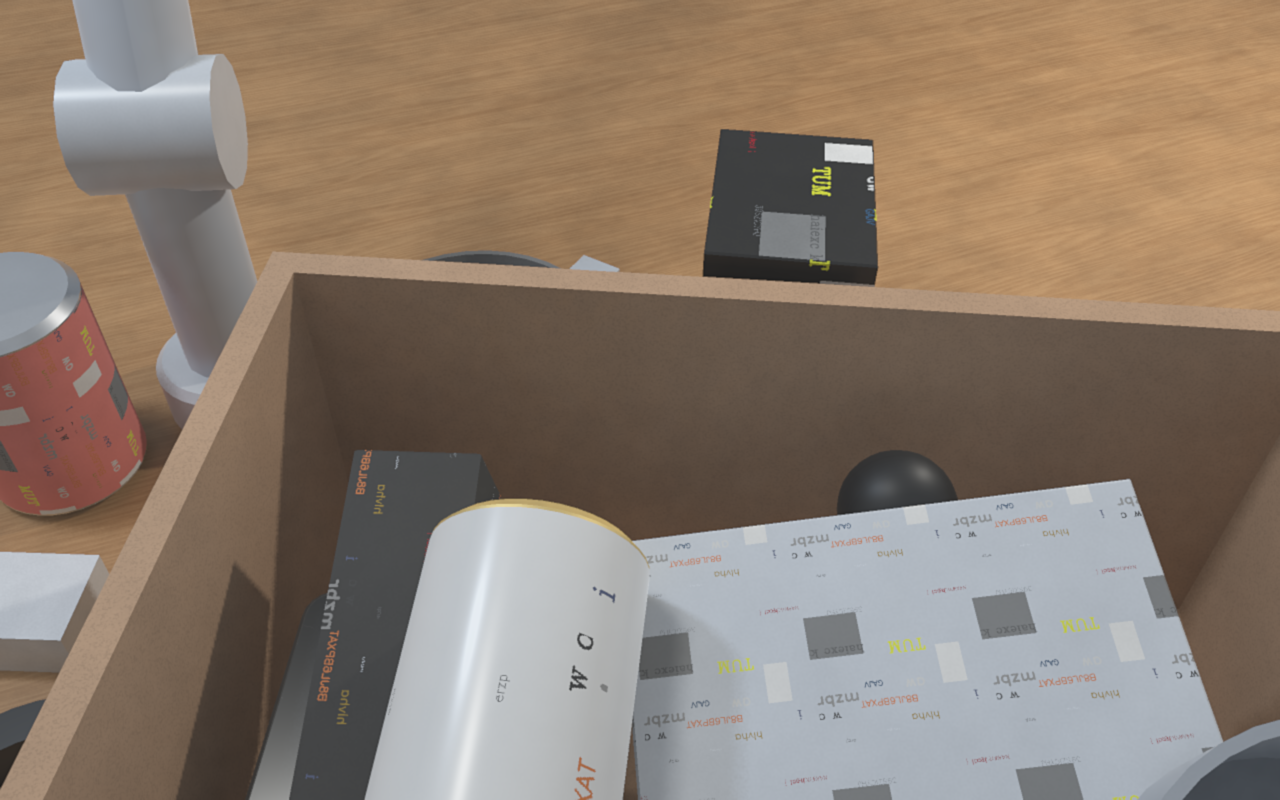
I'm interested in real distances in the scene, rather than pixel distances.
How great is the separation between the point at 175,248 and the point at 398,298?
0.506ft

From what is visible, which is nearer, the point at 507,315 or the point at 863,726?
the point at 863,726

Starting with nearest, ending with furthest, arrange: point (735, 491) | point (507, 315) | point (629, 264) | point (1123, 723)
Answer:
point (1123, 723)
point (507, 315)
point (735, 491)
point (629, 264)

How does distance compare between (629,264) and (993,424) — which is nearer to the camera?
(993,424)

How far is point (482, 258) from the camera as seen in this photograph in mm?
630

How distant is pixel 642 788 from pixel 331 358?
8.70 inches

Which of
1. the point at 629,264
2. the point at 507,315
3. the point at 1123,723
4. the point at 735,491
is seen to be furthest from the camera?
the point at 629,264

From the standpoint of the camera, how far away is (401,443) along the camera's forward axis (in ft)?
1.614

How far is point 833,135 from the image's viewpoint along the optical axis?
2.663ft

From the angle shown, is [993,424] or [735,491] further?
[735,491]

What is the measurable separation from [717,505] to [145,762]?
0.251 meters

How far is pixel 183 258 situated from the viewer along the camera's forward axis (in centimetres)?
52.9

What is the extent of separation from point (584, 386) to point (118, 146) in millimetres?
220

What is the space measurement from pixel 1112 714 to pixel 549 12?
2.506 feet

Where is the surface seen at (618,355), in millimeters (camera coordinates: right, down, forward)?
(-8, -17, 445)

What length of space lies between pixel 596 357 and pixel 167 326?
1.101ft

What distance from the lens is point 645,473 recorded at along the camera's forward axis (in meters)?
0.492

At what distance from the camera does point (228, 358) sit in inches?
15.60

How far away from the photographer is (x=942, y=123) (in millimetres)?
824

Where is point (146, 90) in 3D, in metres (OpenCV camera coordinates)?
(-0.204, -0.128, 0.478)

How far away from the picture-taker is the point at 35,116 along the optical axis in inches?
32.37

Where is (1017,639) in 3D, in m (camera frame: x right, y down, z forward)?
(0.110, 0.070, 0.338)

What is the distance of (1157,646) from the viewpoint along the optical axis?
1.092 ft
